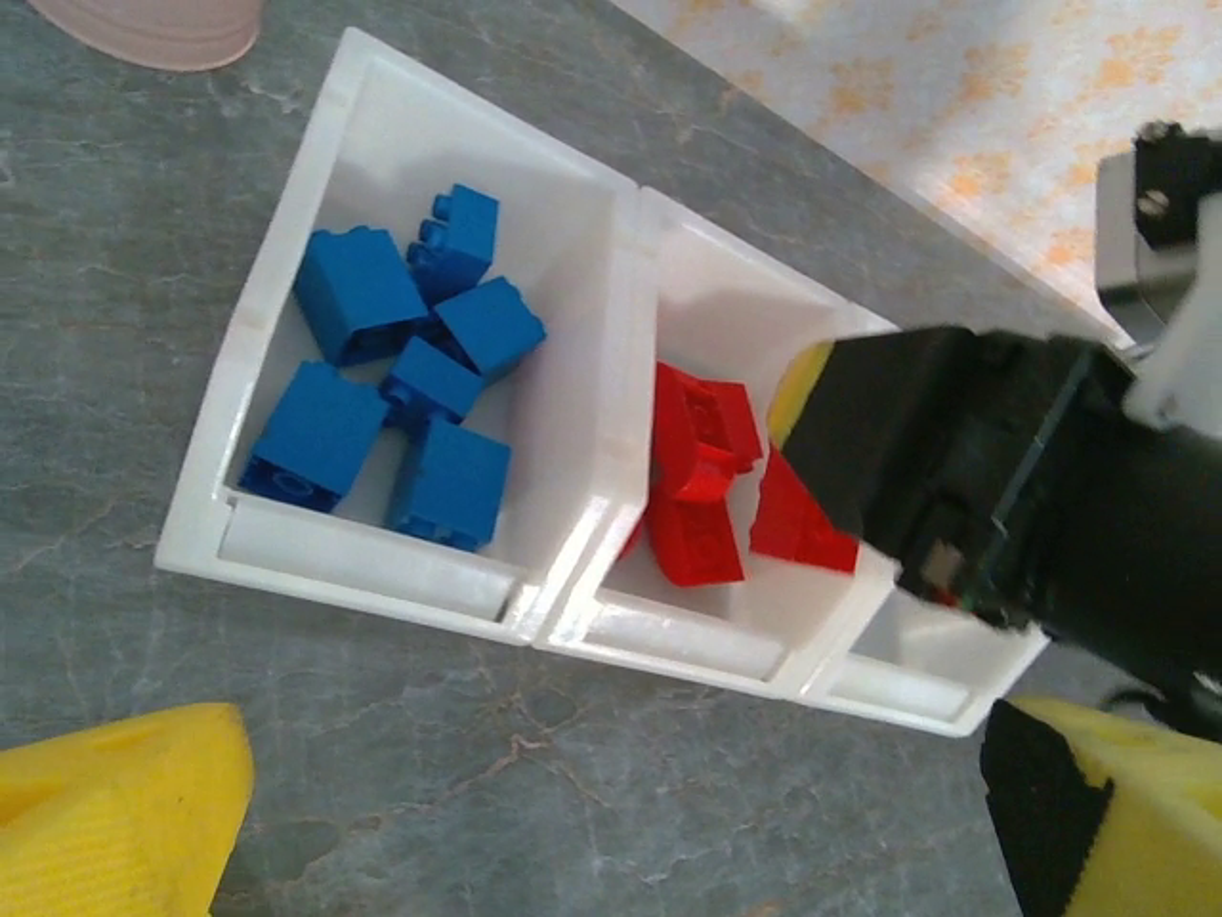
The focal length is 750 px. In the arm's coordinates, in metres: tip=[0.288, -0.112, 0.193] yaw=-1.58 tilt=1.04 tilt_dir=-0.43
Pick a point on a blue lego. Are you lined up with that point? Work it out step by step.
Blue lego: pixel (308, 457)
Where the gripper would land if lowered straight down: (280, 792)
Error right in the picture ~ -0.016 m (measured parallel to the ground, though from here the point appears right of the landing spot)
Error up in the picture ~ 0.097 m
Picture right, in the arm's axes = (cos(yaw), sin(yaw)) = (cos(-1.58), sin(-1.58)) = (-0.009, -1.000)
Picture up, in the arm's axes = (-sin(yaw), cos(yaw)) = (1.000, -0.009)
Move = error right * picture right + error up * picture up = -0.016 * (-0.009, -1.000) + 0.097 * (1.000, -0.009) = (0.097, 0.015) m
Goal = tip + move = (0.288, -0.112) + (0.097, 0.015) = (0.385, -0.097) m
Distance to move = sqrt(0.097**2 + 0.015**2) = 0.098 m
Lined up (within 0.02 m)? 0.098 >= 0.02, so no
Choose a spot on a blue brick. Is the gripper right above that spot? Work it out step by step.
Blue brick: pixel (451, 256)
Where the gripper would land if lowered straight down: (280, 792)
Error right in the picture ~ 0.019 m
Error up in the picture ~ 0.184 m
Picture right, in the arm's axes = (cos(yaw), sin(yaw)) = (cos(-1.58), sin(-1.58)) = (-0.009, -1.000)
Picture up, in the arm's axes = (-sin(yaw), cos(yaw)) = (1.000, -0.009)
Move = error right * picture right + error up * picture up = 0.019 * (-0.009, -1.000) + 0.184 * (1.000, -0.009) = (0.184, -0.021) m
Goal = tip + move = (0.288, -0.112) + (0.184, -0.021) = (0.472, -0.133) m
Distance to move = sqrt(0.184**2 + (-0.021)**2) = 0.185 m
Lined up (within 0.02 m)? 0.185 >= 0.02, so no
